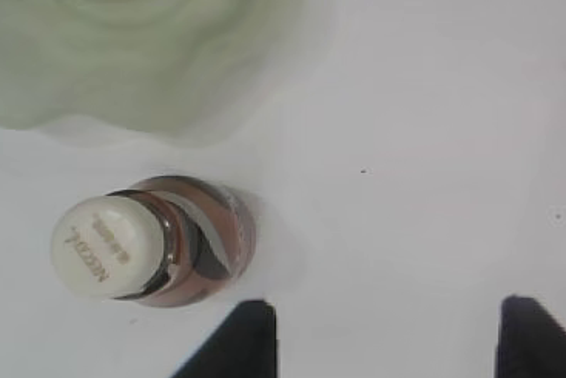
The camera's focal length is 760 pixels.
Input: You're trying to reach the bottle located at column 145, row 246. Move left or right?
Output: Left
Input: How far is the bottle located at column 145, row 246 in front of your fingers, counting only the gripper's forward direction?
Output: 11.5 cm
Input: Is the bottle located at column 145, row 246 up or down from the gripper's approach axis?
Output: Down
